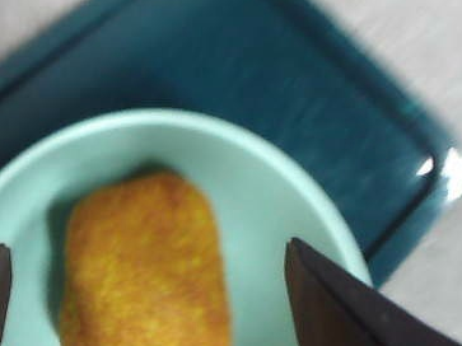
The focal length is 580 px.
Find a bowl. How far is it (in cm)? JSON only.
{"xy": [269, 182], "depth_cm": 18.5}
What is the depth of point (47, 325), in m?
0.204
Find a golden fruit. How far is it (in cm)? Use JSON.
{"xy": [144, 291], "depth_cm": 16.7}
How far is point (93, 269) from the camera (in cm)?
17.3
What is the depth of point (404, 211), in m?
0.236
